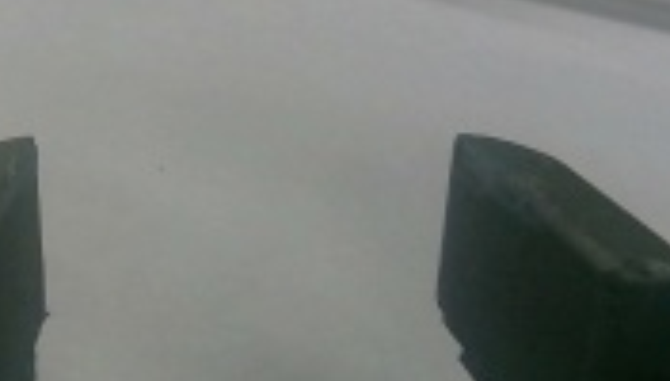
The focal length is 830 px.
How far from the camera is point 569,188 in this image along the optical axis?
3.64 inches

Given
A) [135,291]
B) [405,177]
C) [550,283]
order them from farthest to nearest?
[405,177]
[135,291]
[550,283]

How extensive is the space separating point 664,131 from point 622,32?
26 mm

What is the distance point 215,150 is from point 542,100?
65mm

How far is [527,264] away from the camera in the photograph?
8.8 centimetres

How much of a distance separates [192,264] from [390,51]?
6.4cm

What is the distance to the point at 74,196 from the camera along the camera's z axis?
0.458 ft

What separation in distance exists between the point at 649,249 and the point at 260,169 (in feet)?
0.27

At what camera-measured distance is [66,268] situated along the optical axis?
0.13 meters

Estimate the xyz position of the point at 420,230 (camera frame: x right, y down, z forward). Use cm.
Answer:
(1.4, 0.7, 14.8)

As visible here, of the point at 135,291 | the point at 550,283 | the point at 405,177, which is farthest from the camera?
the point at 405,177

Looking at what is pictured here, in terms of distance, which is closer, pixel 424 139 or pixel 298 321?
pixel 298 321

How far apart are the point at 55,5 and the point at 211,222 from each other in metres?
0.06

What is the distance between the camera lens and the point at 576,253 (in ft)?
0.27

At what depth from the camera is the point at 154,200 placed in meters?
0.14

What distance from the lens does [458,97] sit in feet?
0.55

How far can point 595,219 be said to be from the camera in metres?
0.09

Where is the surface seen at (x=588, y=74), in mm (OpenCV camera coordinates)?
(49, -23, 178)

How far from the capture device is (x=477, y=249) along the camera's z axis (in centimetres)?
9.7

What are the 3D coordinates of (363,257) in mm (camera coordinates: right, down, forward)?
(4, 11, 143)

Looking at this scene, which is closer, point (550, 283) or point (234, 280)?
point (550, 283)

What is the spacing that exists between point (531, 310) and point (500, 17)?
0.11 m
